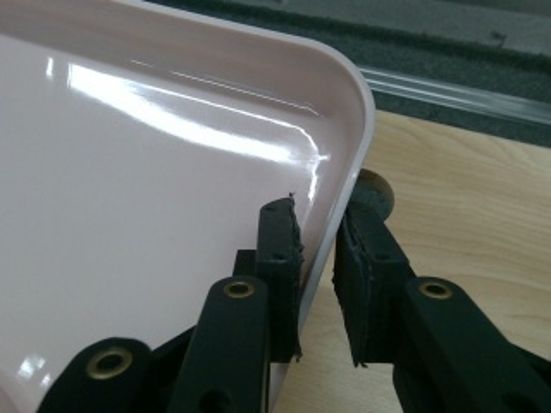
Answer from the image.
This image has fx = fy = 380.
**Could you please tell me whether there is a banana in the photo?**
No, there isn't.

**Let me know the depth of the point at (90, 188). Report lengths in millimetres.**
The point at (90, 188) sits 149 mm from the camera.

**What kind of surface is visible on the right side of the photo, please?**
A light wood-grain surface.

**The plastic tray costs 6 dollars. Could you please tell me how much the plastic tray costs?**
The plastic tray costs 6 dollars.

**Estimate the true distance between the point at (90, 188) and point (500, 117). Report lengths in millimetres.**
A string stretched from the point at (90, 188) to point (500, 117) would measure 1151 mm.

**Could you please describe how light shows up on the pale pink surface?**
Bright, glossy reflections appear along its inner edge and corner.

